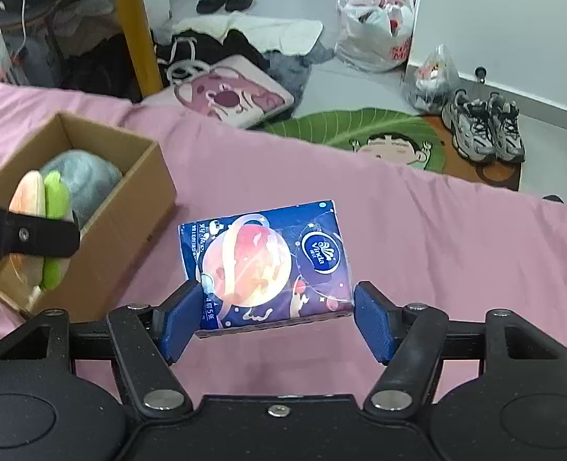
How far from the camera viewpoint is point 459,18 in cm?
104.1

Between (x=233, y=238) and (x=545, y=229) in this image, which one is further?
(x=545, y=229)

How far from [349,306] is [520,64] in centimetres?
135.8

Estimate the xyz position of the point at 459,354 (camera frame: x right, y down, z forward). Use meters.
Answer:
(0.045, 0.033, 0.090)

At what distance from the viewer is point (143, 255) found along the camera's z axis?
0.377 m

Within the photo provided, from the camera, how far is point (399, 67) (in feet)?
4.401

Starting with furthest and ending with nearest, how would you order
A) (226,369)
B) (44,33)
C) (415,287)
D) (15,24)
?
(44,33), (15,24), (415,287), (226,369)

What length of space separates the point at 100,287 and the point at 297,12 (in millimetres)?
1732

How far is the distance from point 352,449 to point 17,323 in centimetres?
38.6

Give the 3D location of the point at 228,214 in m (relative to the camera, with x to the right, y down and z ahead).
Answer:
(-0.058, -0.017, 0.406)

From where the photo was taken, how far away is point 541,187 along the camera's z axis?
3.320 ft

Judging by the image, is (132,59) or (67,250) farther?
(132,59)

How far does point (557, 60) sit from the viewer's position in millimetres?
989

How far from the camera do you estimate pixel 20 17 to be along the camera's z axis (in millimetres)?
944

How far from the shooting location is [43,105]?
53.0cm

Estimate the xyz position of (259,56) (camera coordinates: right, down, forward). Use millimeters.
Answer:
(-87, -622, 1301)

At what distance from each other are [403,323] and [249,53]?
135.6cm

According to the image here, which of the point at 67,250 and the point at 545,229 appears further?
the point at 545,229

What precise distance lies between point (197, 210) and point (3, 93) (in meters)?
0.517

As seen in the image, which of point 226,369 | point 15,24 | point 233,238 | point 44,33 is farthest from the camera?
point 44,33

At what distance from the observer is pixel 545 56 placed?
1006mm

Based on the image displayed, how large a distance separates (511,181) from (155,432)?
1.204 m

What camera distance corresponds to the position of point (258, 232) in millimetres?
157
